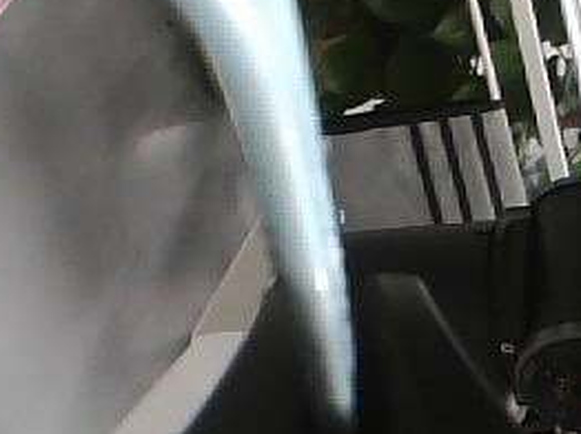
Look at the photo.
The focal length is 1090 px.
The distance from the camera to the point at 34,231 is 1.749 metres.
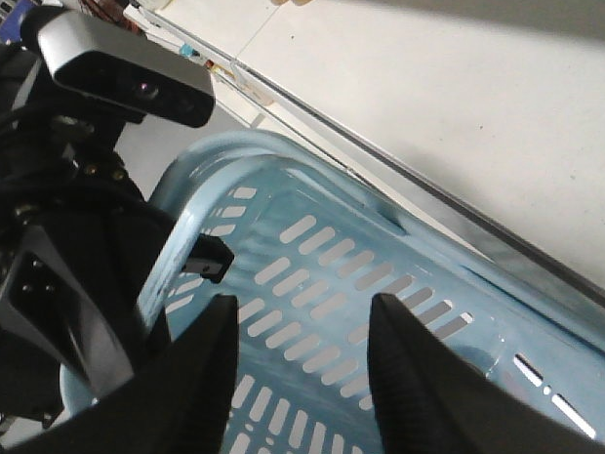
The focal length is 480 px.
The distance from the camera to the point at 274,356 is 0.353 metres.
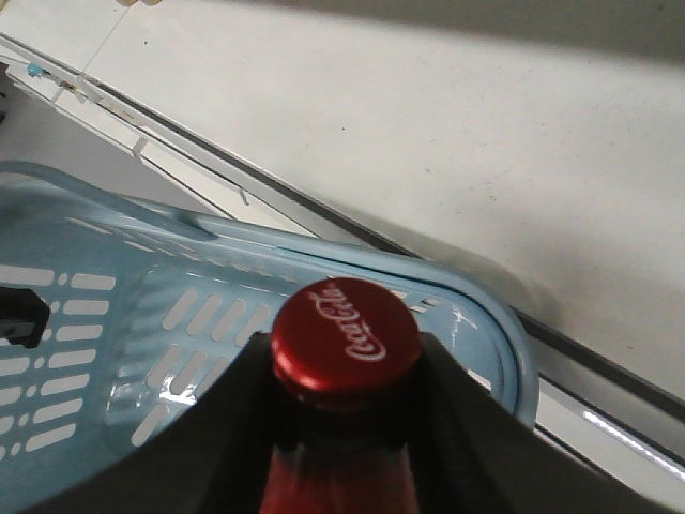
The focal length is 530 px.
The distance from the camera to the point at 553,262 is 0.247 metres.
